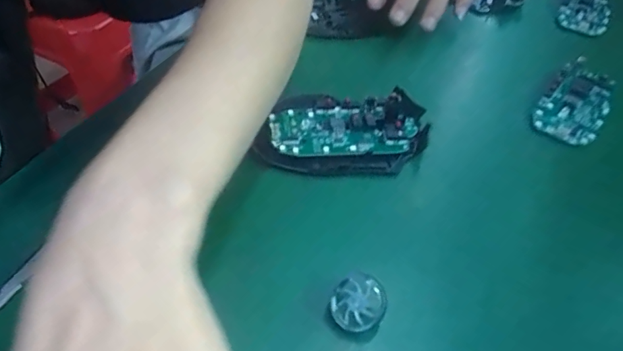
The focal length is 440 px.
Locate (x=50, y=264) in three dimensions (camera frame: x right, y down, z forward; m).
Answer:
(-0.084, 0.028, 0.143)

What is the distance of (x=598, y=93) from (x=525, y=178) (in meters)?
0.08

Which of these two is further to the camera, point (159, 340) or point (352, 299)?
point (352, 299)

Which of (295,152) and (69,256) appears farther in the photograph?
(295,152)

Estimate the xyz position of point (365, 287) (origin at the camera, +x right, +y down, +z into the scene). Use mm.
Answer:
(25, 53, 210)

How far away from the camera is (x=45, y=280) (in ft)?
0.46

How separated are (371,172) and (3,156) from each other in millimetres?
205

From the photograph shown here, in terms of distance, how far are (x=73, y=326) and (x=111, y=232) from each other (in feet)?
0.10

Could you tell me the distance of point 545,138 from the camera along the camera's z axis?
32.5 cm

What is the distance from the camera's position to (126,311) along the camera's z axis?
0.433ft

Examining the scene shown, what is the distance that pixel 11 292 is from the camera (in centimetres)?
21.6

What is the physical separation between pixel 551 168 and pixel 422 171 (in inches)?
6.01

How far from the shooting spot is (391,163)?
28.2cm

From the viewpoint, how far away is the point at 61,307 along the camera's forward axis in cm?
13.3

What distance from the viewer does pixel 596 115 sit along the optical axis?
33.2 centimetres

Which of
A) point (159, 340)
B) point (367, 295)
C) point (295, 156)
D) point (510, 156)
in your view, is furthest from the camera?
point (510, 156)

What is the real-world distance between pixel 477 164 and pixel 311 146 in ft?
0.65

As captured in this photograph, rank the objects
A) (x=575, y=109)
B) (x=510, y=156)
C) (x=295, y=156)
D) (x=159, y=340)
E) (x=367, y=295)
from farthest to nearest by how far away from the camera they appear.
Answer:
(x=510, y=156) > (x=575, y=109) > (x=295, y=156) > (x=367, y=295) > (x=159, y=340)

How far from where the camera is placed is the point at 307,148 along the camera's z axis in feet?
0.92

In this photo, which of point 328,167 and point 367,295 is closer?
point 367,295

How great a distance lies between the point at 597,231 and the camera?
1.420ft

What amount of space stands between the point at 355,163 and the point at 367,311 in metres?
0.10

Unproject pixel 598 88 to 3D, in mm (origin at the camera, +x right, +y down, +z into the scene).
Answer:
(225, -68, 346)
